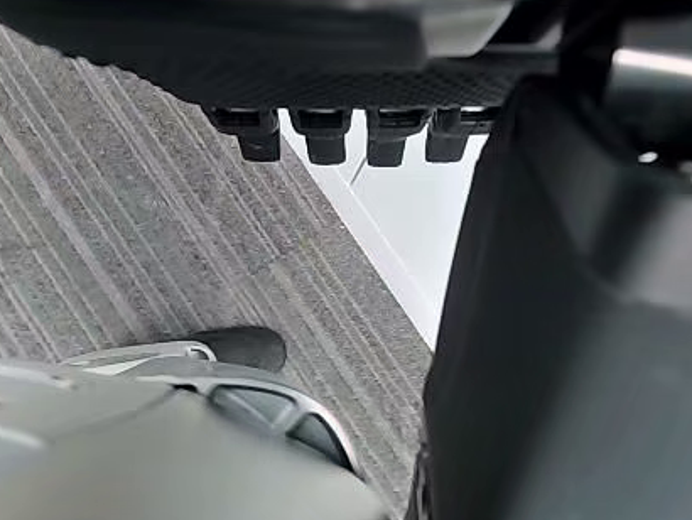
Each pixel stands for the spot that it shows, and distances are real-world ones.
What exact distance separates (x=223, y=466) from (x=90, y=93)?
2.094ft

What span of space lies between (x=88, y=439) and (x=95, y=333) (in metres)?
0.548

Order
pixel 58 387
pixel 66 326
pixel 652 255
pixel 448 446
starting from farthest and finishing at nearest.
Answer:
pixel 66 326 → pixel 58 387 → pixel 448 446 → pixel 652 255

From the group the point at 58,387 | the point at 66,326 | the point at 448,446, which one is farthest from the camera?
the point at 66,326

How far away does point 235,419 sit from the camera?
91 millimetres

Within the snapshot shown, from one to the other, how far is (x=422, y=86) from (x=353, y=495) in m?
0.068

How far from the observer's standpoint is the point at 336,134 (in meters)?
0.108

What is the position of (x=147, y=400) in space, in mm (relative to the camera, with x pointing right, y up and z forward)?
(-32, -23, 82)

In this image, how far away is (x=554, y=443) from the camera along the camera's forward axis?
4.5 cm

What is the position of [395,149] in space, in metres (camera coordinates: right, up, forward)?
(0.012, 0.027, 0.120)

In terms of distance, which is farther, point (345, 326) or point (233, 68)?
point (345, 326)

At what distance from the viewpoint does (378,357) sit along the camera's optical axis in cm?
60.2

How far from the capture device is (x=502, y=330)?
50 millimetres

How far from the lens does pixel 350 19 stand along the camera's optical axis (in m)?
0.051

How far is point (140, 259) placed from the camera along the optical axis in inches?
22.59

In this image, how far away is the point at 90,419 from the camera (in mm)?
71

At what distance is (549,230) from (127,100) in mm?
649

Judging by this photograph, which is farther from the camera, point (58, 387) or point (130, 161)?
point (130, 161)

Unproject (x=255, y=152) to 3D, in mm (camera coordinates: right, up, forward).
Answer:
(-22, 27, 124)

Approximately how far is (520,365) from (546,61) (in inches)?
1.55

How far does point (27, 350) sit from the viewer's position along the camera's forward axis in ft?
1.776

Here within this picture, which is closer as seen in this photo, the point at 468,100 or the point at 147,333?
the point at 468,100

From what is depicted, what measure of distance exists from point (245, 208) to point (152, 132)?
0.468 feet
